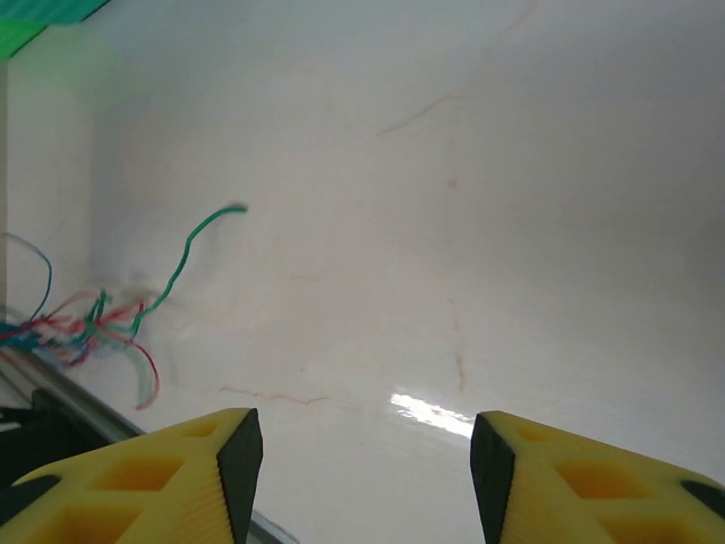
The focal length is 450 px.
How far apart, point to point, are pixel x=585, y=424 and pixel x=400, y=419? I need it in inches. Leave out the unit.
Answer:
3.0
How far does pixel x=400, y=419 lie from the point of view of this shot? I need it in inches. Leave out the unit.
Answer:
7.8
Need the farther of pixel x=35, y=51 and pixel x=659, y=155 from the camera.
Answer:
pixel x=35, y=51
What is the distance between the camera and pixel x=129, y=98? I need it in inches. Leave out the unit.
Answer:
14.1
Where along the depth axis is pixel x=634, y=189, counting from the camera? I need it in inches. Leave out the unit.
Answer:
5.5
